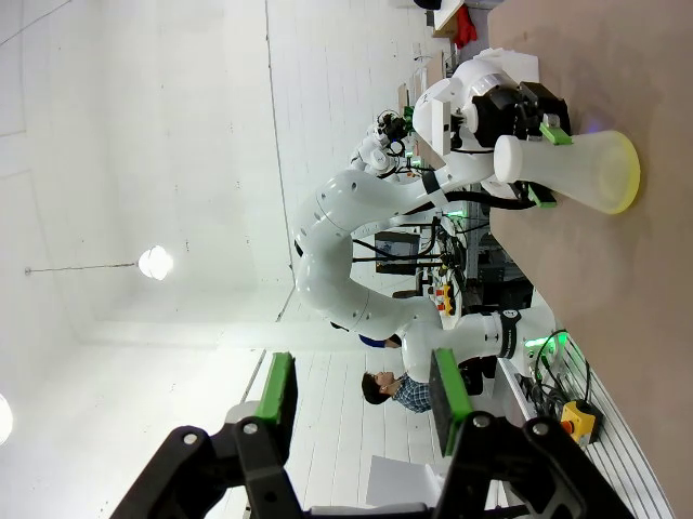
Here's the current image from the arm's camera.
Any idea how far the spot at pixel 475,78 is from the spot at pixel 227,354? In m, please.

3.32

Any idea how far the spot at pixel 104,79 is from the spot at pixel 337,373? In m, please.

4.27

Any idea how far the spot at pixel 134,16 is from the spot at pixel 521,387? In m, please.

5.10

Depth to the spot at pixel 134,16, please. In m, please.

3.43

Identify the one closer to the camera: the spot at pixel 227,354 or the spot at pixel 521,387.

spot at pixel 521,387

